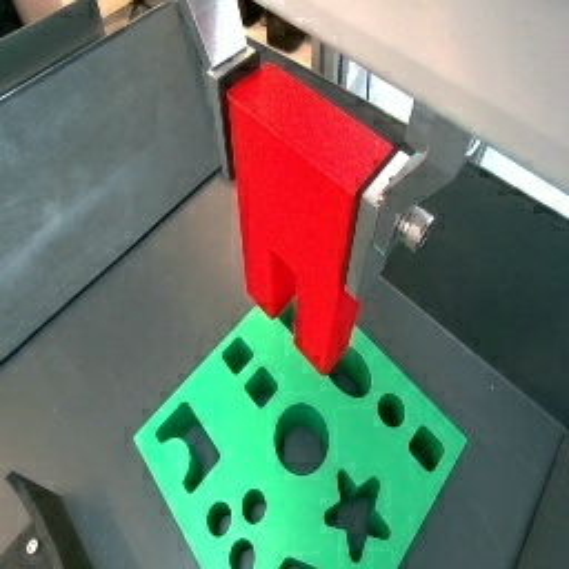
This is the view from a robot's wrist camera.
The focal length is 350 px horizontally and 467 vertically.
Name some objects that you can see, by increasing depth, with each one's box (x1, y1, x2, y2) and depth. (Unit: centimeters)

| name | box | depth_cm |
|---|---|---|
| black plastic bracket | [0, 471, 93, 569] | 29.7 |
| green shape sorting board | [136, 309, 465, 569] | 32.4 |

